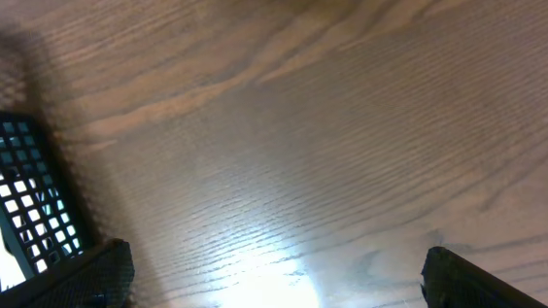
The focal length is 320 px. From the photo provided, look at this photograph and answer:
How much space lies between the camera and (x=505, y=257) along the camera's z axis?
28.4 centimetres

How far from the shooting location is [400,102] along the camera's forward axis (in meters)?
0.272

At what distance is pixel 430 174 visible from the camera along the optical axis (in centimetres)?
27.8

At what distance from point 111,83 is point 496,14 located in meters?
0.338

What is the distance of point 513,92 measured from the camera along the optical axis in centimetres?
26.6

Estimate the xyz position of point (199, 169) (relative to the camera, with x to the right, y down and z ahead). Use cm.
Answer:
(-6.8, 1.4, 28.9)

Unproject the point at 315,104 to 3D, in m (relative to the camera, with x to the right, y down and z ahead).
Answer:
(0.036, -0.043, 0.276)

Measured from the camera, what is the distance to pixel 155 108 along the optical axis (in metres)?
0.284

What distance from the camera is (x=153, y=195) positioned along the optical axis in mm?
294

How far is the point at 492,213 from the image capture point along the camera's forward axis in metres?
0.280

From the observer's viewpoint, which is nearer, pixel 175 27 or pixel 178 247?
pixel 175 27

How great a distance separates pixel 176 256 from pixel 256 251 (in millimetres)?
77

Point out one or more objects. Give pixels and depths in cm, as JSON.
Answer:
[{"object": "dark basket", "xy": [11, 207], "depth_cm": 22.6}]

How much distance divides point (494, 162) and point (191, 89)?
0.900 ft

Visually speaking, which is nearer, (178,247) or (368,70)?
(368,70)

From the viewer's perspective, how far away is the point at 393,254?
289mm

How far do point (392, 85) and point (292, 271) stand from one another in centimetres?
19.1

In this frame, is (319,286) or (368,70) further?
(319,286)
